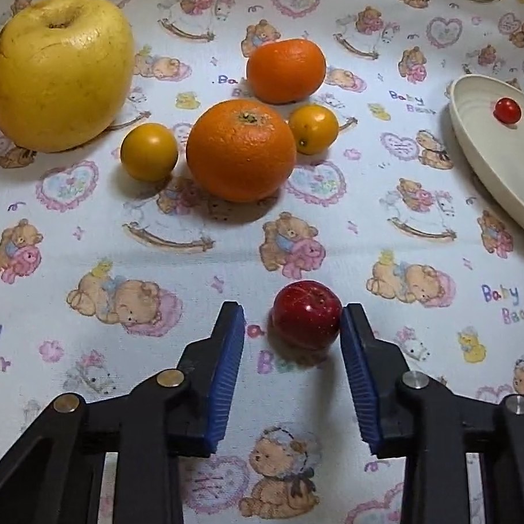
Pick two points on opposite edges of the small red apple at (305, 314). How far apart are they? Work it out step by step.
Actual span ~ 2.7 cm
Edge pixels: (297, 349), (315, 280)
Span in the image = sqrt((315 - 297)**2 + (349 - 280)**2) = 71 px
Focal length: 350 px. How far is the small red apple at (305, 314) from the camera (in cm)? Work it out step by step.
Distance = focal length * actual span / span in the image = 350 * 2.7 / 71 = 13.3 cm
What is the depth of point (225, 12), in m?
0.22
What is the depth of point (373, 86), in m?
0.26
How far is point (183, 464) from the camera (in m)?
0.10
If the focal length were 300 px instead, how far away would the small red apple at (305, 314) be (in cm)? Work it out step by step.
Distance = focal length * actual span / span in the image = 300 * 2.7 / 71 = 11.4 cm
